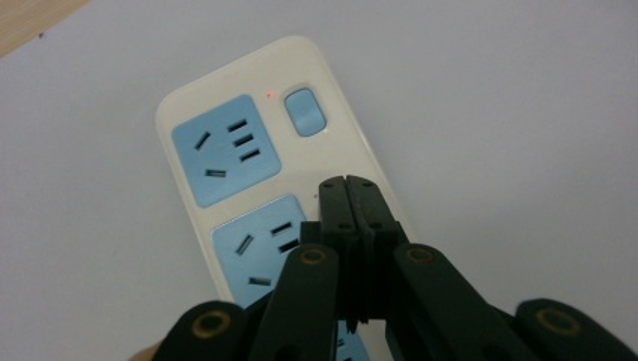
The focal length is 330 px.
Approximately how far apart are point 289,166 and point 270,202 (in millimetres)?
15

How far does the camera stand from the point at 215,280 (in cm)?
11.4

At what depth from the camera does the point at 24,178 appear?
162mm

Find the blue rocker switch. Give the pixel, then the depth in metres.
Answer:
(307,112), 0.121 metres

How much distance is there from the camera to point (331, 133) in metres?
0.119

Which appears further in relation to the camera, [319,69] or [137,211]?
[137,211]

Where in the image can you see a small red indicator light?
(268, 94)

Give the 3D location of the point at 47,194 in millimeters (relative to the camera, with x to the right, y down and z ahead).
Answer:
(-134, 7, 159)

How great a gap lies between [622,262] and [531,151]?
0.055 metres

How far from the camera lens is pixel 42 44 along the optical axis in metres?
0.175

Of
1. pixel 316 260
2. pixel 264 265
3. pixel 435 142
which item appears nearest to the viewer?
pixel 316 260

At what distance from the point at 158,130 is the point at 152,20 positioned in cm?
8.2

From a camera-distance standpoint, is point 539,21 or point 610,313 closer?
point 610,313

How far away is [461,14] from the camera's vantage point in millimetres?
154

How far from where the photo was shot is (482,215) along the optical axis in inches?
5.43

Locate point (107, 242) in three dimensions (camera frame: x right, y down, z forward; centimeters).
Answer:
(-9.9, 2.9, 15.2)

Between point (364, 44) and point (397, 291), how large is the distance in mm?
124

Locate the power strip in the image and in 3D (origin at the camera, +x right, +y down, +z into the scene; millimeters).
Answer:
(264, 196), at (-20, 6, 117)

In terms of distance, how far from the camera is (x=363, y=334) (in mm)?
94

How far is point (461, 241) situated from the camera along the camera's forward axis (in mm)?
137
